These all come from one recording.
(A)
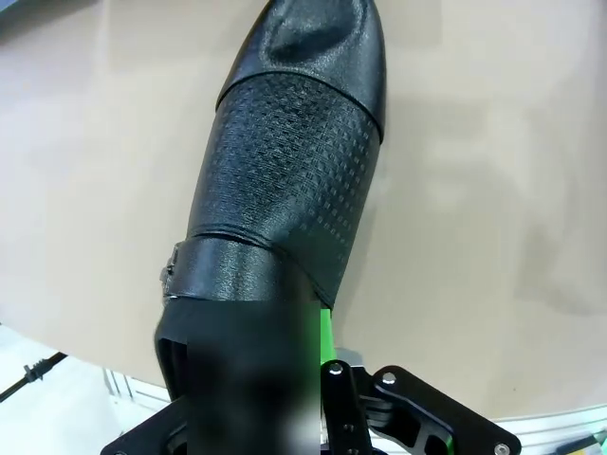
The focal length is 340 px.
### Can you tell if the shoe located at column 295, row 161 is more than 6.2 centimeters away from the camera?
Yep.

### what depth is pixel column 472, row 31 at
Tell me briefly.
14.8 centimeters.

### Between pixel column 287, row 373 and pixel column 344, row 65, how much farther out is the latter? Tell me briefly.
by 3.9 centimeters

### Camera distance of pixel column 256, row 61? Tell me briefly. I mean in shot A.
Estimated at 14.1 centimeters.

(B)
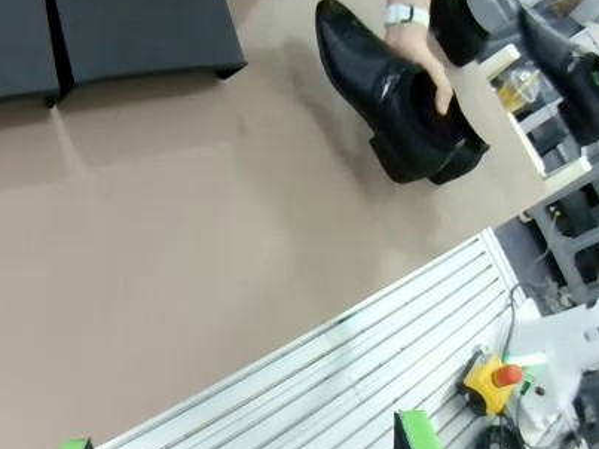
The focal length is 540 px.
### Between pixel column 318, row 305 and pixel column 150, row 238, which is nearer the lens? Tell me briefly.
Should be pixel column 150, row 238.

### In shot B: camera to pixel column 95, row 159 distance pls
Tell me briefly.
Approximately 53.3 centimeters.

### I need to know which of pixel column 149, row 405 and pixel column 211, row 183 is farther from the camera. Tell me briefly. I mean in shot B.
Pixel column 211, row 183, I'd say.

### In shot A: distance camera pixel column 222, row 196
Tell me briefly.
Close to 13.4 centimeters.

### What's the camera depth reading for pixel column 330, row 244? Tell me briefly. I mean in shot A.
Close to 14.2 centimeters.

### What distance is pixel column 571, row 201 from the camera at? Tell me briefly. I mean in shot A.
15.8 centimeters, roughly.

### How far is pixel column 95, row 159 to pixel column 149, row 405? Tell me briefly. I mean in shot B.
25.7 centimeters or so.

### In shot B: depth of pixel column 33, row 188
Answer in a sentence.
I'd estimate 48.3 centimeters.

